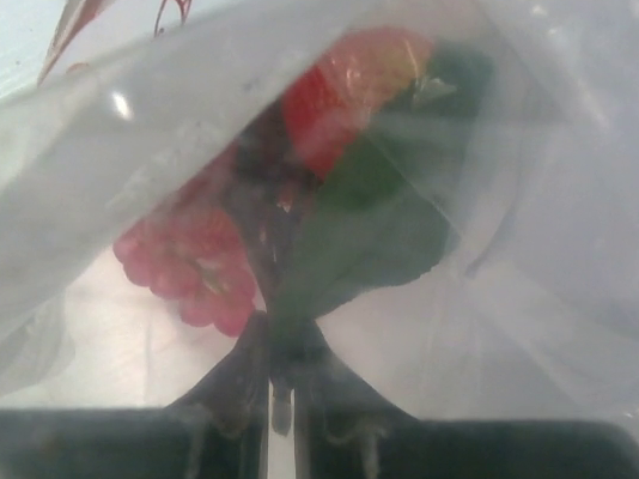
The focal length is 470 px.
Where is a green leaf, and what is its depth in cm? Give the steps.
Pixel: (372, 232)
Opposite edges: (333, 170), (447, 220)
Size in pixels = sqrt((447 - 333)^2 + (220 - 170)^2) = 124 px
Physical size ≈ 6.1 cm
Depth = focal length * physical size / size in pixels = 470 * 6.1 / 124 = 23.1 cm
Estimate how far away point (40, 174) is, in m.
0.249
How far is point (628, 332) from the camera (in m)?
0.212
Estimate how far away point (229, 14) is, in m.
0.247
